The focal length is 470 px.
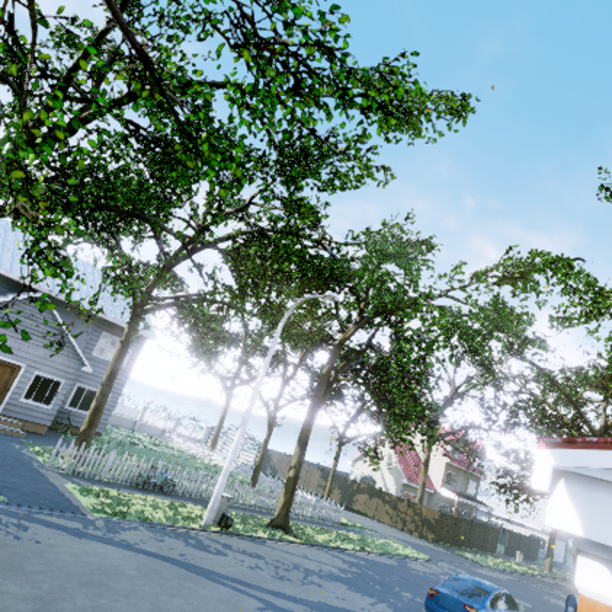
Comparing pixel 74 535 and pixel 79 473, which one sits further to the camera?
pixel 79 473

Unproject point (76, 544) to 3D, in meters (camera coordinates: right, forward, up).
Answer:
(-4.92, 10.73, -5.16)

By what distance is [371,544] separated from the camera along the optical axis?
2314 cm

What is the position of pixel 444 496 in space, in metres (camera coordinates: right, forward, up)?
(13.44, 44.26, -18.19)

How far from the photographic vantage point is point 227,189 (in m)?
13.6

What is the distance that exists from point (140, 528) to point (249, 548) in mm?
3576

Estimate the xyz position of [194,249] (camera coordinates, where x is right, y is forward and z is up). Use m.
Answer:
(-4.91, 21.30, 2.58)

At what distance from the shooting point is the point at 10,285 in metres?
24.2

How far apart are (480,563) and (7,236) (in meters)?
35.5

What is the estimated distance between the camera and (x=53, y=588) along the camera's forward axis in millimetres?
8334

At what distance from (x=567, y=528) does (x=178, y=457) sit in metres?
33.3

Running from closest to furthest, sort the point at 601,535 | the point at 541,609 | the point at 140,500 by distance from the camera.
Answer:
the point at 601,535 → the point at 140,500 → the point at 541,609

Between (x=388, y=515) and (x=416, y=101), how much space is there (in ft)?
112

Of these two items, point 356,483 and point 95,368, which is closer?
point 95,368

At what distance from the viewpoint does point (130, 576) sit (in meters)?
9.87

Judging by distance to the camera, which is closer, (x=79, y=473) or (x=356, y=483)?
(x=79, y=473)

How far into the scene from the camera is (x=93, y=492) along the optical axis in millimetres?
15583

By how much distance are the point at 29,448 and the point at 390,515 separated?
90.8ft

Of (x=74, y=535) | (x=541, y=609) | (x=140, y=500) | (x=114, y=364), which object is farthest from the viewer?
(x=541, y=609)

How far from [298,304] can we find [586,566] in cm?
1761

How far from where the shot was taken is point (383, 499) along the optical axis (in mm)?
38189

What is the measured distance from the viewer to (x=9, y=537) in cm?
996

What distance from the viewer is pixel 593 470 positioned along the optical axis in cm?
174
